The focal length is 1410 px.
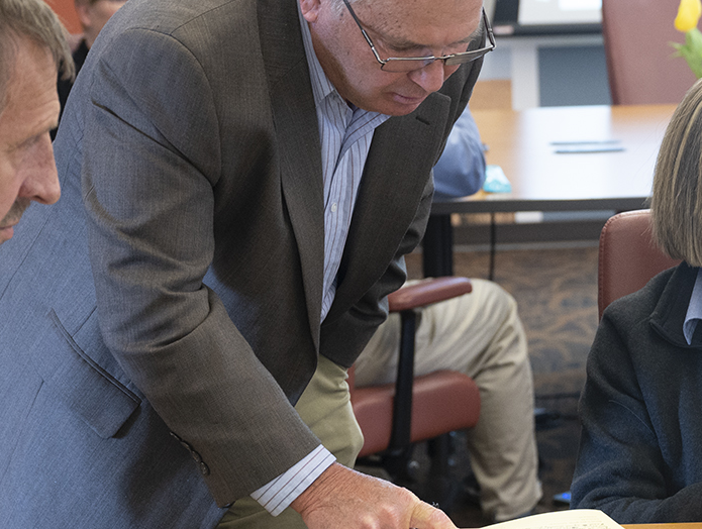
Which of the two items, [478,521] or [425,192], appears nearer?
[425,192]

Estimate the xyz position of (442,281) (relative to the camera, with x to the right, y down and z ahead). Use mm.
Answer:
(178, 33, 2718)

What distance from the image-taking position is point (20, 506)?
178 cm

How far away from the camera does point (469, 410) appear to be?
293cm

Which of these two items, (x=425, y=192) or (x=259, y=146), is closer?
(x=259, y=146)

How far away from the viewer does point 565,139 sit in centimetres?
381

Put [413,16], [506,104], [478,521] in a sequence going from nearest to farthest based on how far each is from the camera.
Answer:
[413,16], [478,521], [506,104]

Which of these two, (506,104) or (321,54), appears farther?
(506,104)

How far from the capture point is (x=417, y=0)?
1.47m

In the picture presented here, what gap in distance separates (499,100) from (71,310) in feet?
14.4

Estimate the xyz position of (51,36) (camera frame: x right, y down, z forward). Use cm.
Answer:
(-25, -19, 119)

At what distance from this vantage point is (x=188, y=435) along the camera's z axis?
1538 mm

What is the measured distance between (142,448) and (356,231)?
40 centimetres

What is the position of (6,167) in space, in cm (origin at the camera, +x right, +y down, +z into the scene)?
(-29, -8, 117)

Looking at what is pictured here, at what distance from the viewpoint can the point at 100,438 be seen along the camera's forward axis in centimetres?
172

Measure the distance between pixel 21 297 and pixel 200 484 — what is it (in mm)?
342

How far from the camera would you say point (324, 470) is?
147 centimetres

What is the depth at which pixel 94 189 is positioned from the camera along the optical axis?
1584 millimetres

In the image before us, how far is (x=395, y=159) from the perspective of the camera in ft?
5.94

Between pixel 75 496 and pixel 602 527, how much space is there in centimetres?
66

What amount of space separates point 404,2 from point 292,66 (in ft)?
0.71

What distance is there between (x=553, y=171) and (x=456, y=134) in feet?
1.70

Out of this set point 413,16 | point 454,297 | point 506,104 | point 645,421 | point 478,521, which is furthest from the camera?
point 506,104
